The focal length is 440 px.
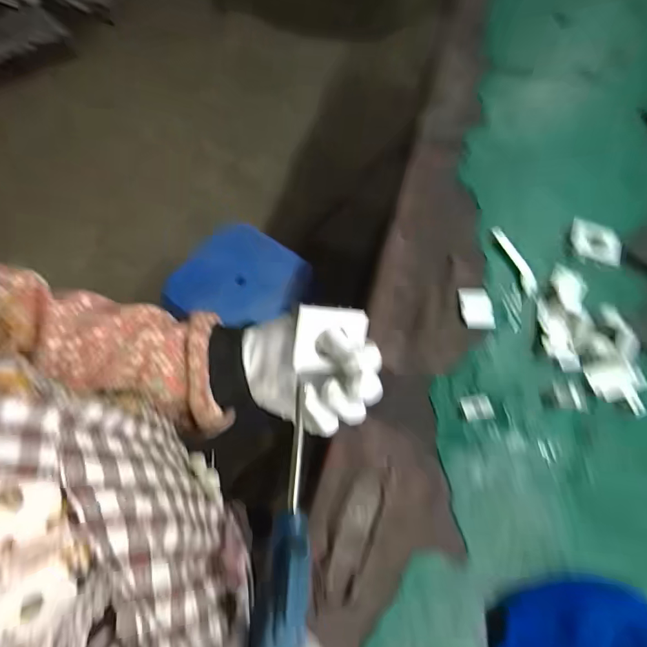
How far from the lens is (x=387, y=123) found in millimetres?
1637

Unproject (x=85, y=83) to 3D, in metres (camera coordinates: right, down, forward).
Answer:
(-1.002, -1.010, 1.837)

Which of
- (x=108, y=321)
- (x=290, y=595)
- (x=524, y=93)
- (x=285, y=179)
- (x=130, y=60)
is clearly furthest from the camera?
(x=130, y=60)

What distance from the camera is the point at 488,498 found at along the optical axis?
0.499 m

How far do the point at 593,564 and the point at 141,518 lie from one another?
486 mm

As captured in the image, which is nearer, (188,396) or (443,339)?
(188,396)

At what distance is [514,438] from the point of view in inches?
20.80

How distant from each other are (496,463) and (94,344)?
1.471 ft

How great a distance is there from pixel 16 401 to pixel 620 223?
759 millimetres

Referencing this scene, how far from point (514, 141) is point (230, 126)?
1.405m

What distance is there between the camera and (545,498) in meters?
0.501

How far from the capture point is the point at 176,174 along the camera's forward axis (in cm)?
179.3

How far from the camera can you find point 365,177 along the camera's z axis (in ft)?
5.559

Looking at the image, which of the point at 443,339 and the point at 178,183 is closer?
the point at 443,339

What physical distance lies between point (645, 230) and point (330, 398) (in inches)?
23.25

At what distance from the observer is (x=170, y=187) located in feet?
5.876

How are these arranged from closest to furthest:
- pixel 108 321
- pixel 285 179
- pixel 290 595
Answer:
pixel 290 595 < pixel 108 321 < pixel 285 179

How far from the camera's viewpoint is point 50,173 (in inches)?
66.28

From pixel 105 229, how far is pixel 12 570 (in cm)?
182.6

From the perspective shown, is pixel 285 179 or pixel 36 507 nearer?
pixel 36 507

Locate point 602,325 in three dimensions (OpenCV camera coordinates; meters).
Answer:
(0.361, 0.003, 0.565)

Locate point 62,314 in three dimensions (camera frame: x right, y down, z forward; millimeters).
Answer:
(-187, -7, 312)

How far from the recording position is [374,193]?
5.573ft
